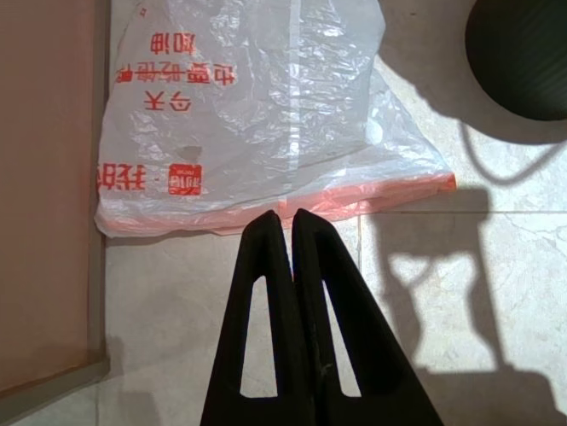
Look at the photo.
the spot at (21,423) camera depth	23.4 inches
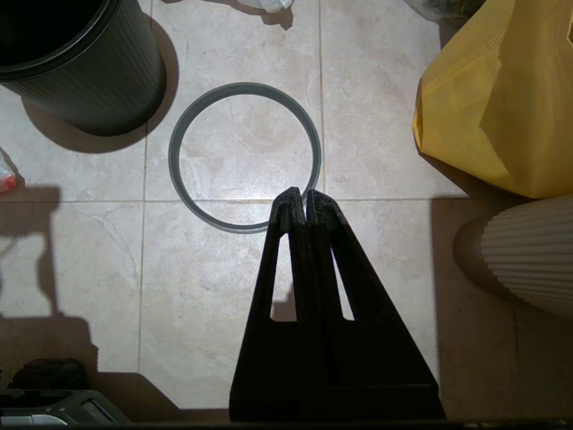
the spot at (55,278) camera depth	24.5 inches
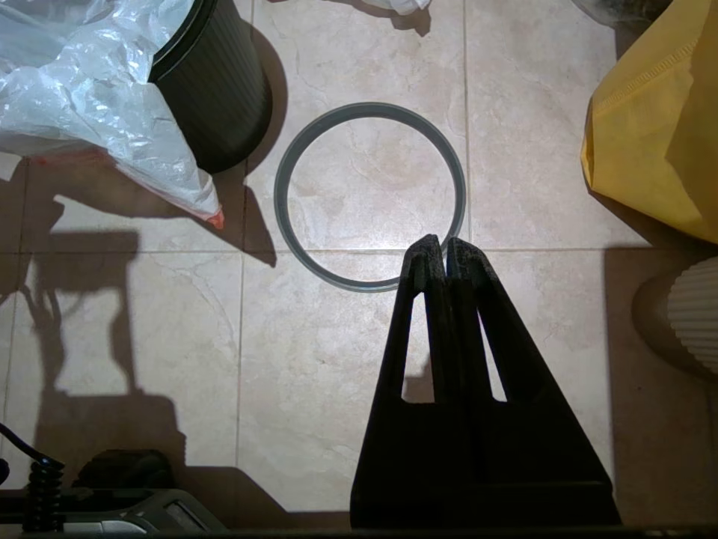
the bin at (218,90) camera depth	20.6 inches
